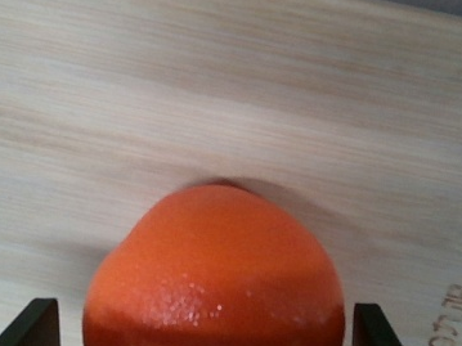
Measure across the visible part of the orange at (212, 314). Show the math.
Real size ≈ 7.0 cm
Endpoints: (84, 314), (344, 314)
Apparent size = 344 - 84 = 260 px
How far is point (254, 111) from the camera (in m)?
0.155
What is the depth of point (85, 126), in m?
0.161
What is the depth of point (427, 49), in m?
0.144
